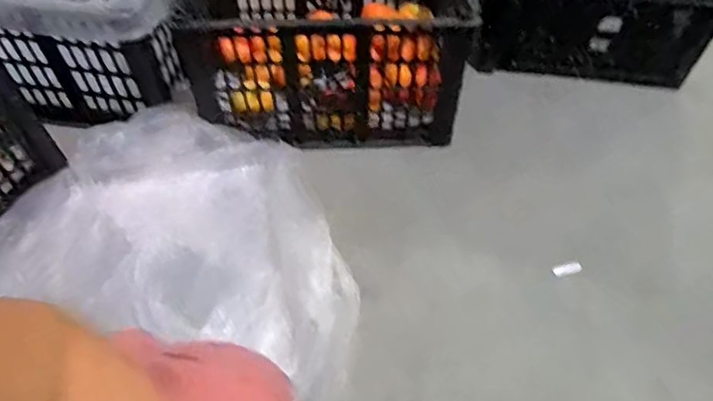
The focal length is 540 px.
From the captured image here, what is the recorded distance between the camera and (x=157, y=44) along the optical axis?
2.925ft

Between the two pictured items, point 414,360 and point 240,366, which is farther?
point 414,360

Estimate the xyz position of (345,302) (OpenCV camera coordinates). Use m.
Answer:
(-0.016, 0.149, 0.789)

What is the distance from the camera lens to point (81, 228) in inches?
33.75

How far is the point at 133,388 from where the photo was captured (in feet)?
1.04

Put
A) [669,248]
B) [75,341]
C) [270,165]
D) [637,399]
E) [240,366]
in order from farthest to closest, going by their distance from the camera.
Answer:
[270,165], [669,248], [637,399], [240,366], [75,341]

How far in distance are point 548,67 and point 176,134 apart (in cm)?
74.9

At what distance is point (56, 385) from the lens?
0.974ft

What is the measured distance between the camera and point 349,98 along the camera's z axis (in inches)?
36.25

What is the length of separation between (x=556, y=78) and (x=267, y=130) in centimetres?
58.5

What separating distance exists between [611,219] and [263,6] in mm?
772

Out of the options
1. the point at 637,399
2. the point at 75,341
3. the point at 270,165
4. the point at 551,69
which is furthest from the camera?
the point at 551,69

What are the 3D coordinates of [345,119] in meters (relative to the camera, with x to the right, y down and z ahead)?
(-0.019, -0.146, 0.954)

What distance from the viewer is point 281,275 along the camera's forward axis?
83.6cm

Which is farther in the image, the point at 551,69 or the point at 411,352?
the point at 551,69

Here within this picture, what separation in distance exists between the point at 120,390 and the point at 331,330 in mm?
458

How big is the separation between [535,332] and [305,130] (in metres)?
0.51

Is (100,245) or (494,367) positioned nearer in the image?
(494,367)

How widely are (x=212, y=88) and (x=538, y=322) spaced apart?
25.47 inches

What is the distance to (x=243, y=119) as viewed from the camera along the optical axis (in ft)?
3.10

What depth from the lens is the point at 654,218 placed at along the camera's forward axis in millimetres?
843

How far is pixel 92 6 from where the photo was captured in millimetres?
781

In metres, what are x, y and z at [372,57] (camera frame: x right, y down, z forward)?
(0.026, -0.232, 0.854)
